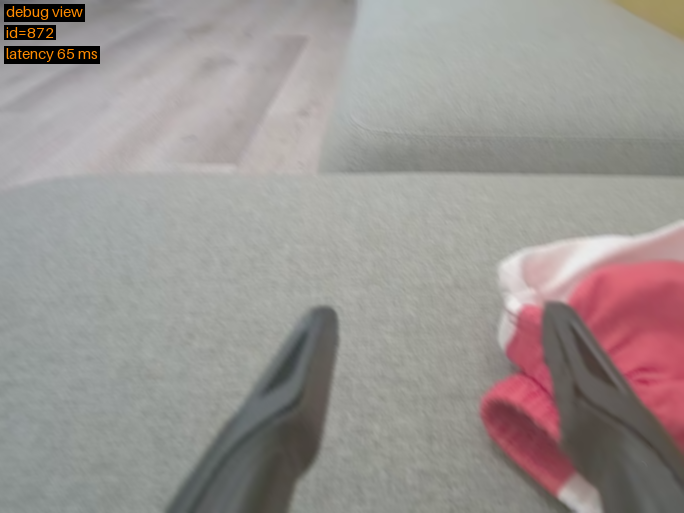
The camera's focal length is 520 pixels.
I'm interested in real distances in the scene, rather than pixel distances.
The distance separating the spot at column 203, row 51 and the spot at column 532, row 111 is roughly 180 centimeters.
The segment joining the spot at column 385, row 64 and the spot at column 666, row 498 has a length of 63 centimeters.
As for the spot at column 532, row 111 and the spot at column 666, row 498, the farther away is the spot at column 532, row 111.
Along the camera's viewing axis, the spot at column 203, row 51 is 204 centimeters out.
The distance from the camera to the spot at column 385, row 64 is 63 centimeters.
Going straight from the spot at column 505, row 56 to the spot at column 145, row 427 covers 57 centimeters.
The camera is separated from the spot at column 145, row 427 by 18 centimeters.
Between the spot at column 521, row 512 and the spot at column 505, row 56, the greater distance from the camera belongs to the spot at column 505, row 56.
